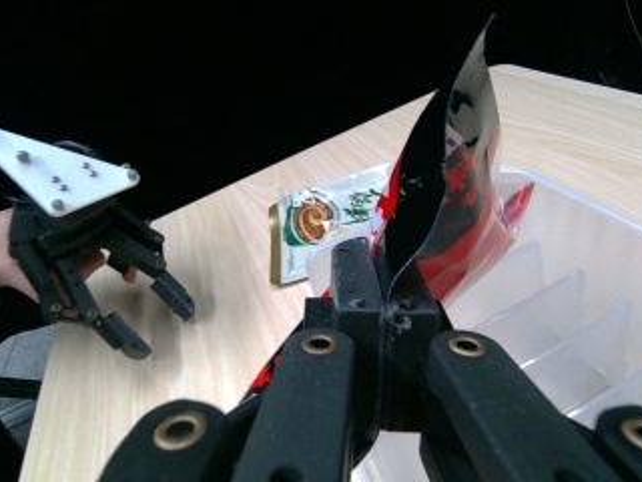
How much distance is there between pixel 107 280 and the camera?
0.450 meters

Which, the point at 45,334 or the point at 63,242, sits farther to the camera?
the point at 45,334

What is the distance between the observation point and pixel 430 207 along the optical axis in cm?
8.4

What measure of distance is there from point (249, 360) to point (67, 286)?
0.439 feet

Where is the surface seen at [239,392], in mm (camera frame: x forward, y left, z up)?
(288, 53, -100)

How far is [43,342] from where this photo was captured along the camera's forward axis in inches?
59.60

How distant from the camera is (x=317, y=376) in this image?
62mm

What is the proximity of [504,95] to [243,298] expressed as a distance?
0.383 metres

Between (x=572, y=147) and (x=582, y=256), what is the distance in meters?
0.229

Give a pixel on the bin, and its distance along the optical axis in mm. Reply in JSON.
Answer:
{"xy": [624, 292], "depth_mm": 188}

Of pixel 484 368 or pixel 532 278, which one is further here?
pixel 532 278

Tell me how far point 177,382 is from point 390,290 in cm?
27.0

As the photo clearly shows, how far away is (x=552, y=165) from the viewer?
37.7 cm

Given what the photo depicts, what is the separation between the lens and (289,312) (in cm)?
33.1

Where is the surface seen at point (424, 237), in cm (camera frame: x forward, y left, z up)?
(8.6, -2.0, 0.1)

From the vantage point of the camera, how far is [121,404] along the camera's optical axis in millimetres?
311

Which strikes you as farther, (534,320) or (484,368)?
(534,320)

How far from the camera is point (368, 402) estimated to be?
0.078 metres
